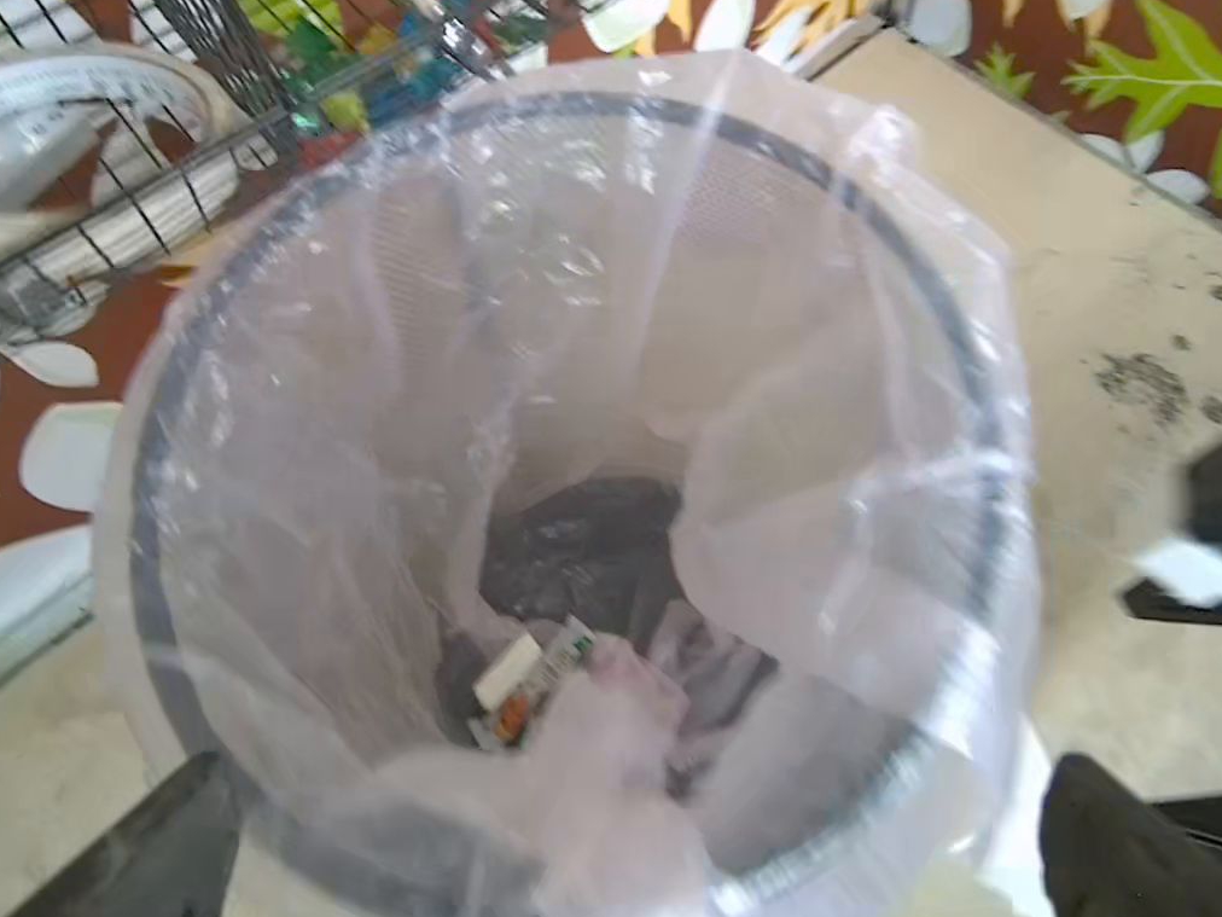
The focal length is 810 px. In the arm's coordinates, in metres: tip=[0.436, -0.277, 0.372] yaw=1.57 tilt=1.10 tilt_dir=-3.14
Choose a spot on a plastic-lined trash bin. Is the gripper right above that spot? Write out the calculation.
Plastic-lined trash bin: at (966, 332)
Going straight down, the gripper lands at: (644, 875)
Error right in the image ≈ 0.093 m
Error up in the image ≈ 0.122 m
Image right, in the arm's axes = (cos(yaw), sin(yaw)) = (cos(1.57), sin(1.57)) = (0.001, 1.000)
Image up, in the arm's axes = (-sin(yaw), cos(yaw)) = (-1.000, 0.001)
Move = error right × image right + error up × image up = 0.093 × (0.001, 1.000) + 0.122 × (-1.000, 0.001) = (-0.122, 0.093) m
New position = tip + move = (0.436, -0.277) + (-0.122, 0.093) = (0.314, -0.184) m
Length of the move = √((-0.122)² + 0.093²) = 0.153 m
Lined up (within 0.02 m)? 0.153 ≥ 0.02, so no
